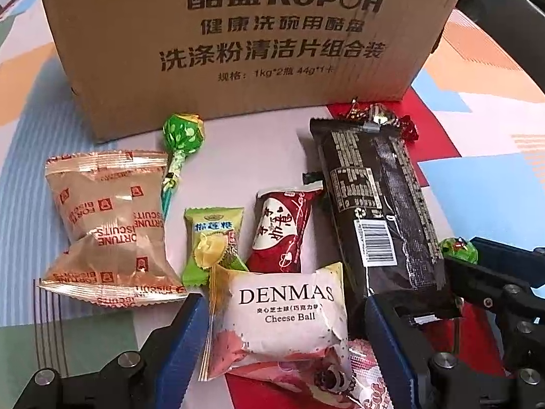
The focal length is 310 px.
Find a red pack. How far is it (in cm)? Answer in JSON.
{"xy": [284, 231], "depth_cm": 14.1}
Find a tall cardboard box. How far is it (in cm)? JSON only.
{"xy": [249, 13], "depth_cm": 12.6}
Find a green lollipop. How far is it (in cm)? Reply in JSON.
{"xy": [459, 250], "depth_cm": 14.6}
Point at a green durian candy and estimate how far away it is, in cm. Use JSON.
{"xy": [211, 246], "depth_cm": 13.7}
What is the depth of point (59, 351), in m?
0.113
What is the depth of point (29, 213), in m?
0.142
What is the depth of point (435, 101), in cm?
24.3
